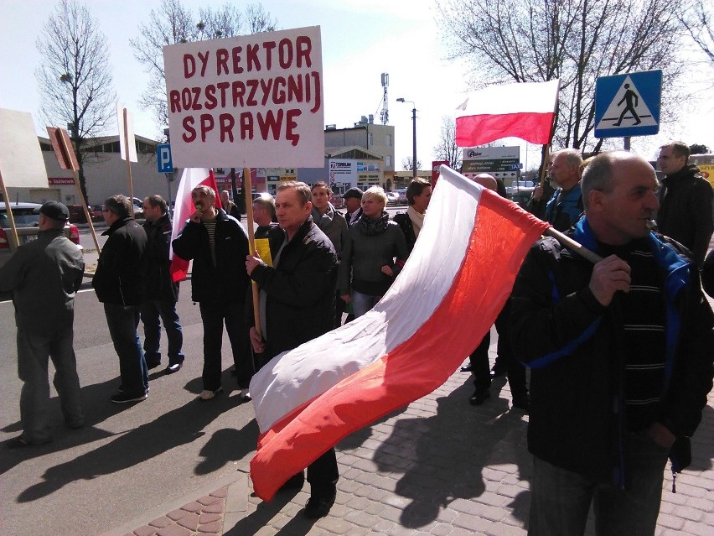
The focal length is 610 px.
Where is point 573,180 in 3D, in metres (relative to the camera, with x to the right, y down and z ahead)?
(1.76, -0.71, 4.94)

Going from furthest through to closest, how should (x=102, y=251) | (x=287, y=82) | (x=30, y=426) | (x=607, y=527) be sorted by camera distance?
1. (x=102, y=251)
2. (x=30, y=426)
3. (x=287, y=82)
4. (x=607, y=527)

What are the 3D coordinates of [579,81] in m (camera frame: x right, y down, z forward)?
(8.05, -6.73, 21.97)

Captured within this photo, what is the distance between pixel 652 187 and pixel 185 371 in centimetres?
560

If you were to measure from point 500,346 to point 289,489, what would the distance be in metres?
2.83

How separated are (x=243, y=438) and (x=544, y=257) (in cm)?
344

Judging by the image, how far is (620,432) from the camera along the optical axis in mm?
2070

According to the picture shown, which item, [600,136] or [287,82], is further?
[600,136]

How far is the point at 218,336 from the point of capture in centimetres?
570

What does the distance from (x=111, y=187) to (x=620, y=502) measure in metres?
54.9

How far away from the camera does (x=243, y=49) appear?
3807 mm

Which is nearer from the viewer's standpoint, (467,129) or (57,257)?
(57,257)

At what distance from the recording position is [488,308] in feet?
7.73

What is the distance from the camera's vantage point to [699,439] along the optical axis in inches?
175

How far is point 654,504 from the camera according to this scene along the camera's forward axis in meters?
2.25

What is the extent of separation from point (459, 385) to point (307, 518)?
267 cm

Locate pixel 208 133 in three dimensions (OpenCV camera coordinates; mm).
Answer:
(-978, -882, 3992)

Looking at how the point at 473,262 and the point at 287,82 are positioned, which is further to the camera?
the point at 287,82

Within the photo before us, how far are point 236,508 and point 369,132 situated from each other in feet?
257

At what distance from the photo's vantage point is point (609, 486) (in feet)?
7.42

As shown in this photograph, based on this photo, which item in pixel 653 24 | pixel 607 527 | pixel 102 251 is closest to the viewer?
pixel 607 527

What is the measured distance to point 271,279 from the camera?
3.85m

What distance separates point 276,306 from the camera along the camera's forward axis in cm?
397
